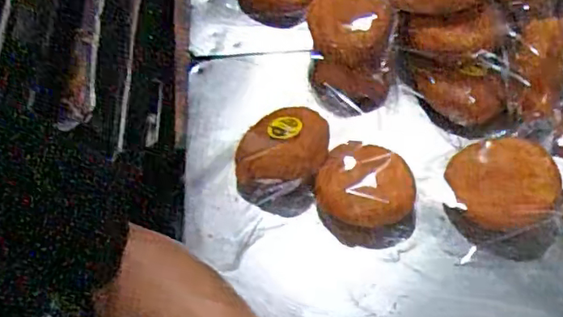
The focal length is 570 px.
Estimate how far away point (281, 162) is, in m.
0.570
